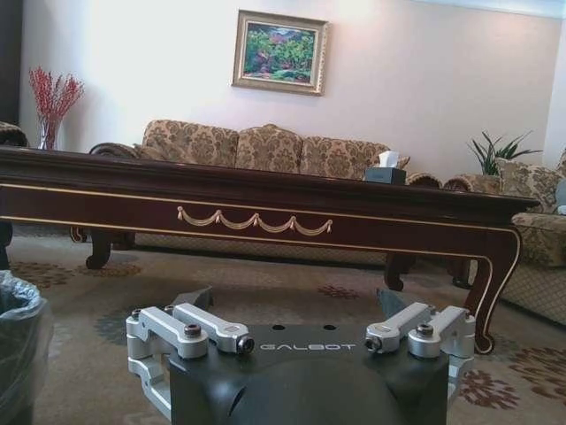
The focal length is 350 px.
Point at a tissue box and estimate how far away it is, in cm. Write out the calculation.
Position in the image: (378, 174)
Edges: (364, 173), (405, 177)
Apparent size = sqrt((405 - 364)^2 + (177 - 173)^2) = 41 px
Real size ≈ 16.1 cm
Distance = focal length * real size / apparent size = 350 * 16.1 / 41 = 137.4 cm
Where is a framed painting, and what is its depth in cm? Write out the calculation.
Position in the image: (279, 48)
Edges: (236, 47), (325, 58)
Apparent size = sqrt((325 - 236)^2 + (58 - 47)^2) = 90 px
Real size ≈ 78.8 cm
Distance = focal length * real size / apparent size = 350 * 78.8 / 90 = 306.4 cm
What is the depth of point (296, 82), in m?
3.082
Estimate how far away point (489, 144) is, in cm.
300.9
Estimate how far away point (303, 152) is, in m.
2.848
